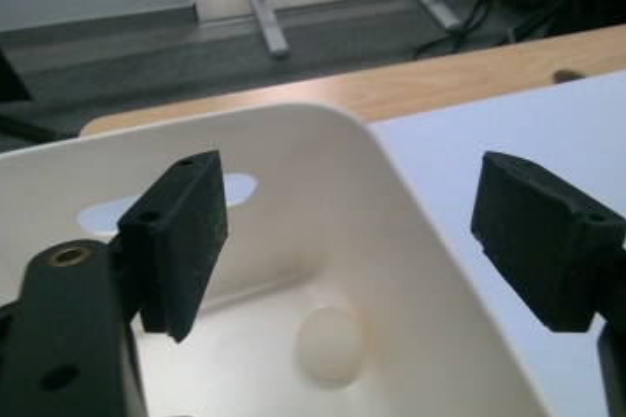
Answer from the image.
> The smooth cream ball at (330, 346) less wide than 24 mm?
no
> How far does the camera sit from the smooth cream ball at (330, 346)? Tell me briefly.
The range from the camera to the smooth cream ball at (330, 346) is 24 cm.
